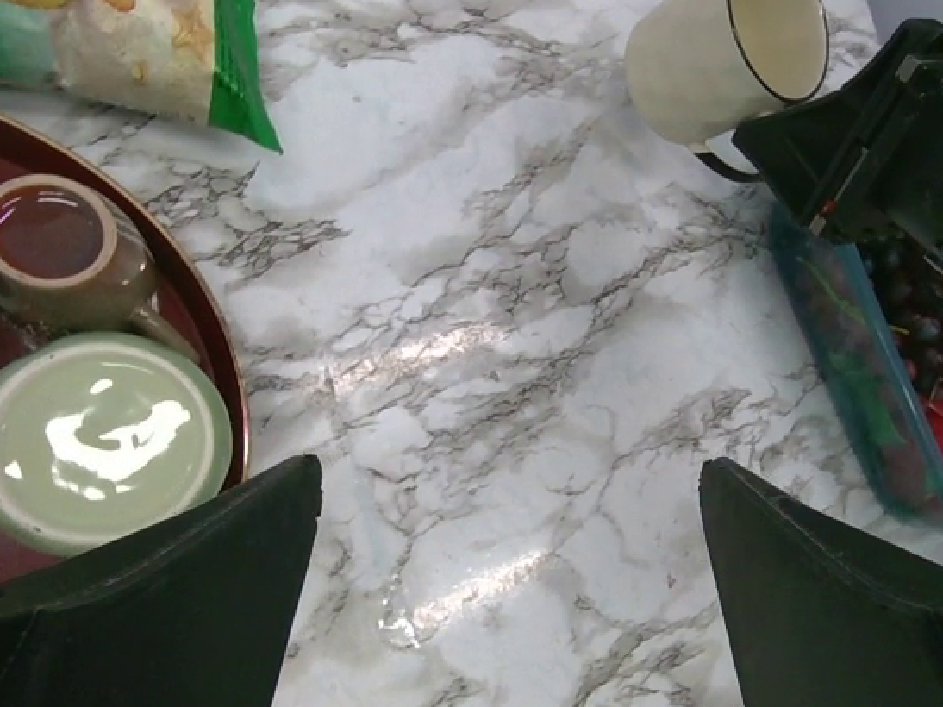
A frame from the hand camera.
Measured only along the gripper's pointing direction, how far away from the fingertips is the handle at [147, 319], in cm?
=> 12 centimetres
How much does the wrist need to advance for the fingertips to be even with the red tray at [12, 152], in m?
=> 0.19 metres
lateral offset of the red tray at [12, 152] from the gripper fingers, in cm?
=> left 23 centimetres
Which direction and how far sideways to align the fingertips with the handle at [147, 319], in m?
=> left 0.16 metres
